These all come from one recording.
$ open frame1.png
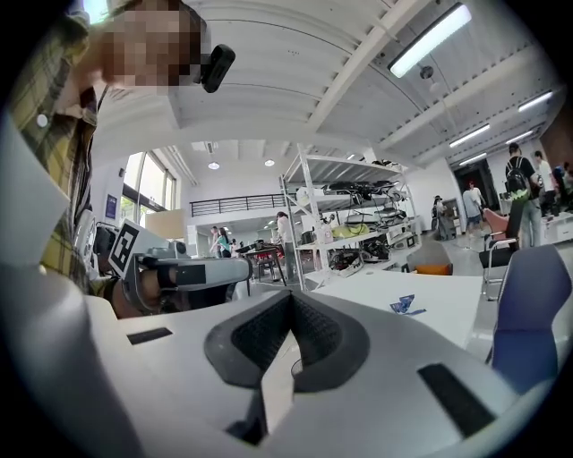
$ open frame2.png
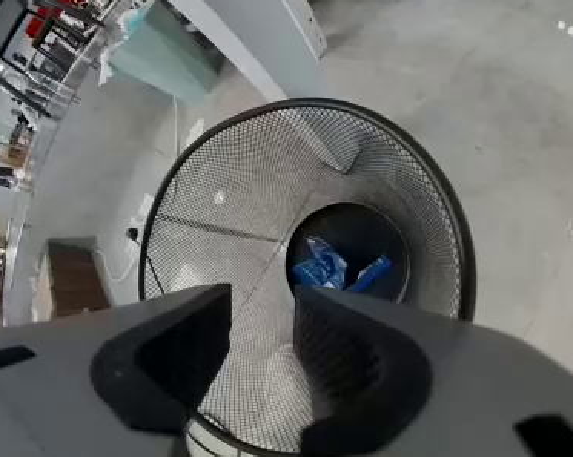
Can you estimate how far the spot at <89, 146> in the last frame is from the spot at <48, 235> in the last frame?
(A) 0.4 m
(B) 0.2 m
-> A
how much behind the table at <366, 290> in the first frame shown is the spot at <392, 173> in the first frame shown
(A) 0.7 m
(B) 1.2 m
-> B
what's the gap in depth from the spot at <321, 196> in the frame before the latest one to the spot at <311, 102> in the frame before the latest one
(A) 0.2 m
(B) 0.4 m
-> B
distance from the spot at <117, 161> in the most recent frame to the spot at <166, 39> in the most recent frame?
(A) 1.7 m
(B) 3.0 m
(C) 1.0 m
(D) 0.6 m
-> D
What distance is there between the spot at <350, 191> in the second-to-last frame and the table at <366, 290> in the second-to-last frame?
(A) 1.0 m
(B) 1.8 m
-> A
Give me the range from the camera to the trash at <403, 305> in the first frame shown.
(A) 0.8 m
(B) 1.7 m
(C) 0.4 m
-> C
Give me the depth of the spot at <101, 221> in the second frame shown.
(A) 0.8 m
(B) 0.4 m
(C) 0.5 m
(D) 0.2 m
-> A
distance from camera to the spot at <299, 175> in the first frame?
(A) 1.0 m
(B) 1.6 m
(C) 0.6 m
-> B
